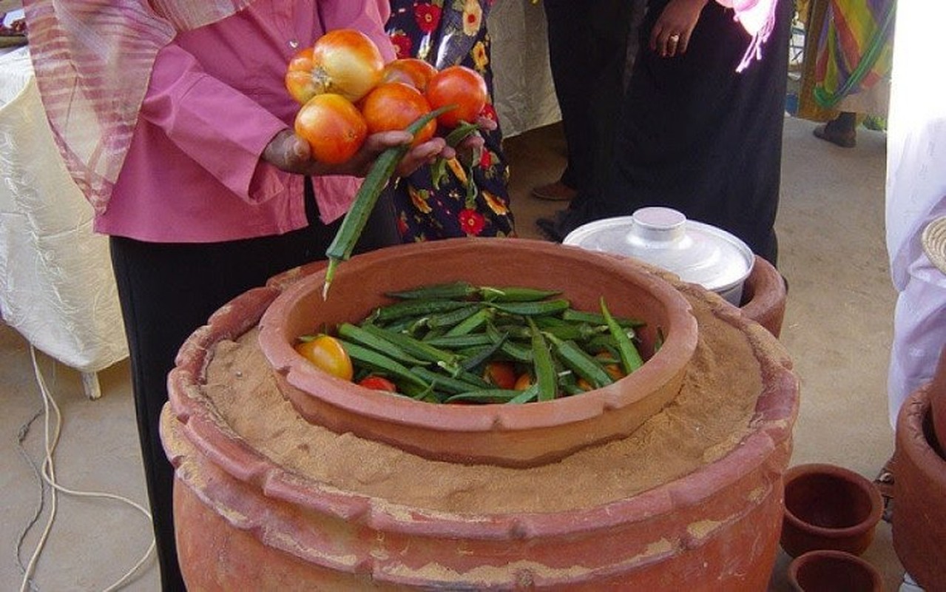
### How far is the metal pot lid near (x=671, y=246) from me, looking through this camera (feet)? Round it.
7 feet.

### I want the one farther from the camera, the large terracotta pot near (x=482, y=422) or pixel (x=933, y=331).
Pixel (x=933, y=331).

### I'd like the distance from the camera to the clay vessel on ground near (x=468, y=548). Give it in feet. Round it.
4 feet.

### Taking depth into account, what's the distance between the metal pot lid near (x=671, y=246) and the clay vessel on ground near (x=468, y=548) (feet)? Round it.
3 feet.

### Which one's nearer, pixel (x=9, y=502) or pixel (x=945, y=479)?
Pixel (x=945, y=479).

